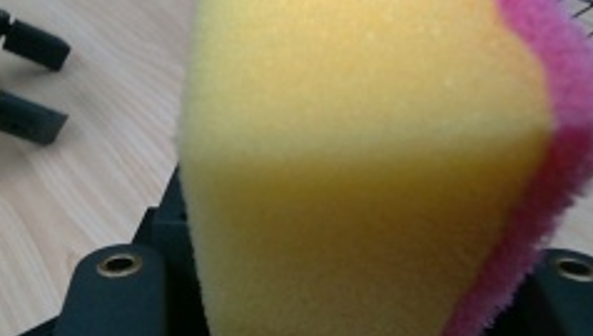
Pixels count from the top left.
depth from camera for the surface at (31, 31)
Measure in inches. Answer: about 13.9 inches
Is the surface at (21, 138) farther from the camera than the surface at (574, 322)? Reply YES or NO. Answer: YES
Depth reading at the surface at (80, 210) (inches)? Answer: about 11.2 inches
Find the depth of the surface at (31, 130). Measure in inches. Answer: about 11.9 inches
Is it the case that the surface at (33, 46) lies farther from the camera than the surface at (123, 212)? Reply YES or NO. Answer: YES
I'd like to know the distance between the surface at (33, 46) and the surface at (574, 322). Measure in inches. Answer: about 14.7 inches
